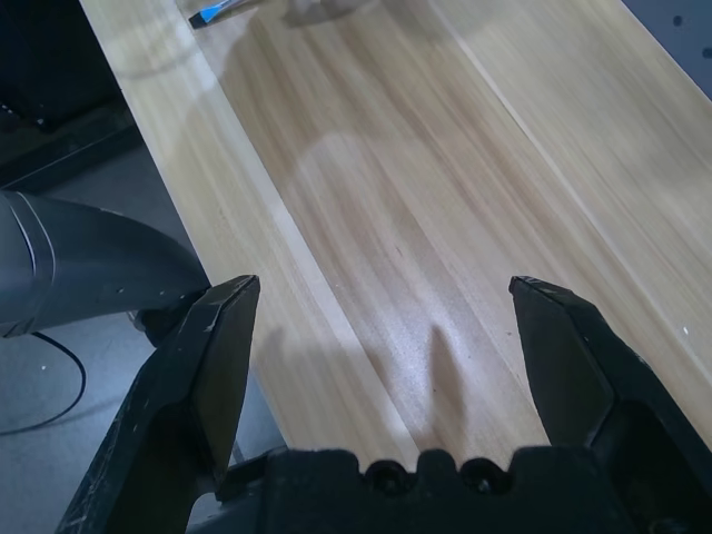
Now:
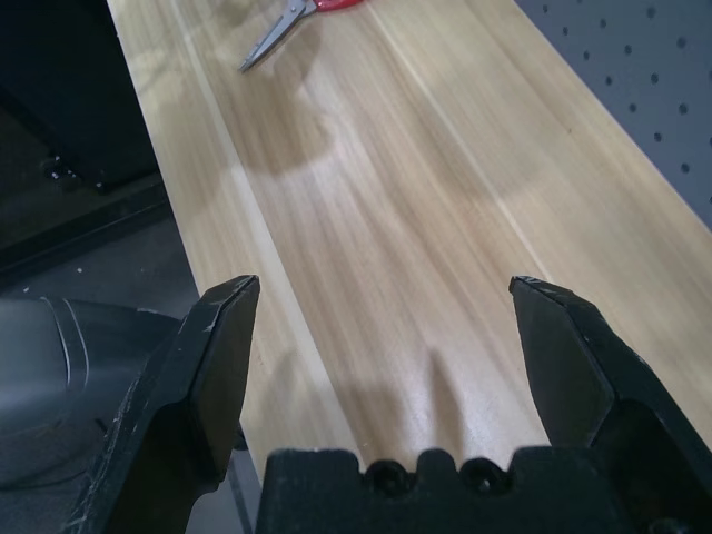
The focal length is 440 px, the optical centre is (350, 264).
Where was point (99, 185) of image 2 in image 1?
[41, 121]
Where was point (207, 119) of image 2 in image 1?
out of view
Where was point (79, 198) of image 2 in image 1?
[20, 138]
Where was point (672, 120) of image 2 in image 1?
out of view
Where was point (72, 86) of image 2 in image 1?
out of view
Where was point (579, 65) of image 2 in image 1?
out of view
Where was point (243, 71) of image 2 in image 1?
out of view
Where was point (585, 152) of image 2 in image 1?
out of view
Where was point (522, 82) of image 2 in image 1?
out of view
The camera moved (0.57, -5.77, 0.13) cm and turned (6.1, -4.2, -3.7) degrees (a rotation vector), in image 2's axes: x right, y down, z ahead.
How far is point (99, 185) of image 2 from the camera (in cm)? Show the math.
Match in image 1: (41, 121)
Lens distortion: small
Without the rotation = (41, 121) rotated by (-6.1, 4.2, 3.7) degrees = (102, 159)
Parallax in y = 159 − 185 = -26 px
Pixels from centre = 159 − 264 = -105 px
Depth = (focal length × move down − pixels from centre × move ahead) / parallax = (440 × (-5.77) − (-105) × 0.13) / (-26) = (-2538.8 − (-13.65)) / (-26) = -2525.15 / (-26) = 97.1 cm
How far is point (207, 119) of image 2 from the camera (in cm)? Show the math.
Match in image 1: out of view, so can't triangulate
Estimated depth ≈ 30.7 cm
